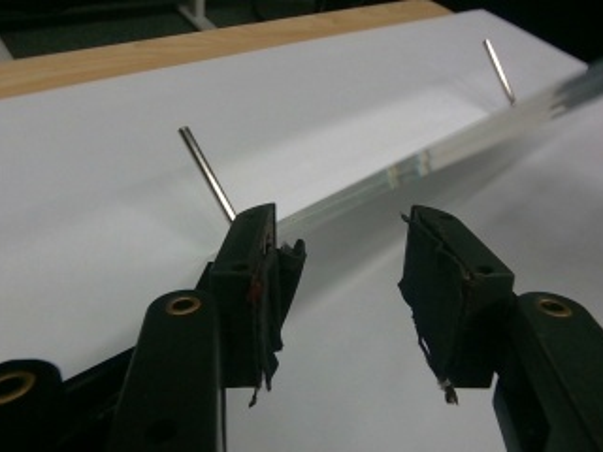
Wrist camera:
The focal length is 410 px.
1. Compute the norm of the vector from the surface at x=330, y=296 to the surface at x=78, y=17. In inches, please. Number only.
74.2
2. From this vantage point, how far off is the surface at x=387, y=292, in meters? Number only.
0.223
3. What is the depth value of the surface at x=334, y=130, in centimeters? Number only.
31.5
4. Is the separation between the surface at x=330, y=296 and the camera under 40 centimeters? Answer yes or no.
Yes
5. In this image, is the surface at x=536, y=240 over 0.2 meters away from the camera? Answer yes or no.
Yes
